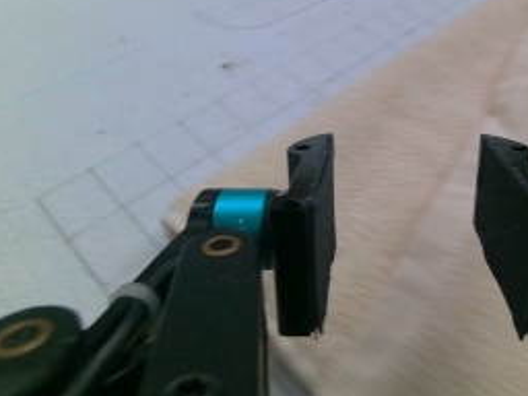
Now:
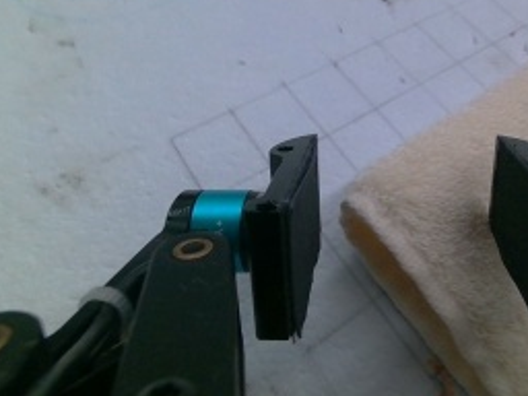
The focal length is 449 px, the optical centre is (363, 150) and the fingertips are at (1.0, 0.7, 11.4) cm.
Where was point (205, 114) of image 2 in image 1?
[68, 175]
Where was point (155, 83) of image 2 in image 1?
[25, 156]
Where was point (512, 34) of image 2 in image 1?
[330, 81]
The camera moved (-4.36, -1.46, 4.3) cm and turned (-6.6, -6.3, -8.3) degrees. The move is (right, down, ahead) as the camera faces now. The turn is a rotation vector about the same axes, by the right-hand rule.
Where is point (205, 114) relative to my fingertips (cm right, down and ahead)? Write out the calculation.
Match in image 1: (68, 175)
Lens distortion: small
With the camera's turn undone = (68, 175) rotated by (6.6, 6.3, 8.3) degrees = (136, 86)
Parallax in x = 136 - 205 = -69 px
Pixels from centre = 136 - 363 = -227 px
Depth = (focal length · move right - pixels from centre · move ahead) / parallax = (449 · (-4.36) - (-227) · 4.3) / (-69) = (-1957.64 - (-976.1)) / (-69) = -981.54 / (-69) = 14.2 cm
Right of the camera = (x - centre x) · depth / focal length = (205 - 363) · 14.2 / 449 = -5.0 cm
Down from the camera = (y - centre y) · depth / focal length = (114 - 150) · 14.2 / 449 = -1.1 cm
Offset = (right, down, depth) - fingertips = (-5.0, -1.1, 14.2) - (1.0, 0.7, 11.4) = (-6.0, -1.8, 2.8) cm
If I closed now, would that point be between the fingertips? no
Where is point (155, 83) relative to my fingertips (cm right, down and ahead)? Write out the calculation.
Match in image 1: (25, 156)
Lens distortion: small
With the camera's turn undone = (25, 156) rotated by (6.6, 6.3, 8.3) degrees = (100, 63)
Parallax in x = 100 - 155 = -55 px
Pixels from centre = 100 - 363 = -263 px
Depth = (focal length · move right - pixels from centre · move ahead) / parallax = (449 · (-4.36) - (-263) · 4.3) / (-55) = (-1957.64 - (-1130.9)) / (-55) = -826.74 / (-55) = 15.0 cm
Right of the camera = (x - centre x) · depth / focal length = (155 - 363) · 15.0 / 449 = -6.9 cm
Down from the camera = (y - centre y) · depth / focal length = (83 - 150) · 15.0 / 449 = -2.2 cm
Offset = (right, down, depth) - fingertips = (-6.9, -2.2, 15.0) - (1.0, 0.7, 11.4) = (-7.9, -2.9, 3.6) cm
If I closed now, would that point be between the fingertips? no
